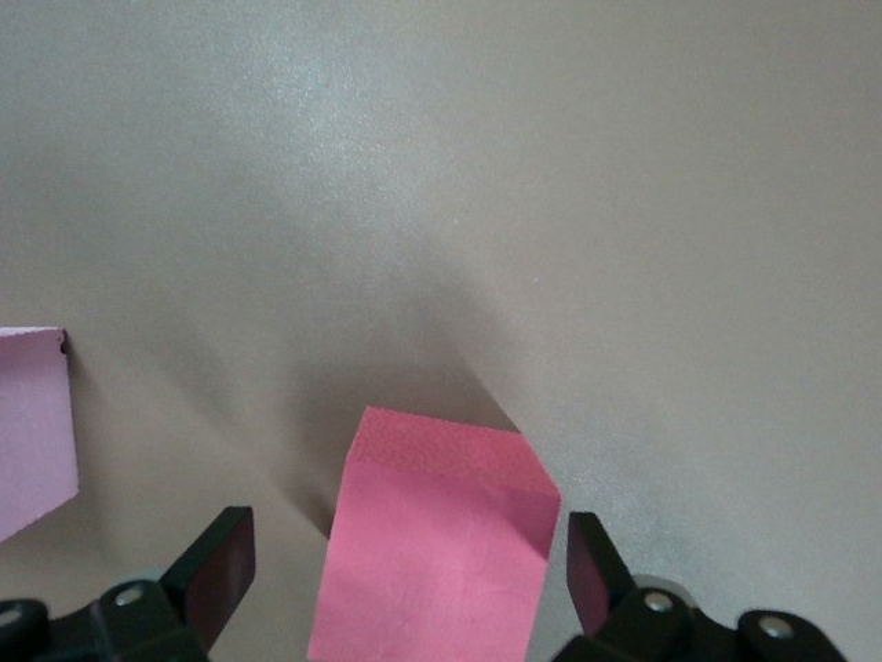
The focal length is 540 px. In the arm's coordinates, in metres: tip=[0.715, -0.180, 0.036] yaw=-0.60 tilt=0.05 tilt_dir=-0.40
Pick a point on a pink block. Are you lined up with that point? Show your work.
Pink block: at (448, 506)
Going straight down, the gripper lands at: (411, 539)
Gap right in the image ≈ 0.011 m
Gap up in the image ≈ 0.017 m
Image right, in the arm's axes = (cos(yaw), sin(yaw)) = (cos(-0.60), sin(-0.60)) = (0.825, -0.565)
Image up, in the arm's axes = (-sin(yaw), cos(yaw)) = (0.565, 0.825)
Move = gap right * image right + gap up * image up = 0.011 * (0.825, -0.565) + 0.017 * (0.565, 0.825) = (0.019, 0.008) m
Goal = tip + move = (0.715, -0.180) + (0.019, 0.008) = (0.734, -0.172) m
Length of the move = sqrt(0.019^2 + 0.008^2) = 0.021 m
Lined up (within 0.02 m)? 0.021 >= 0.02, so no
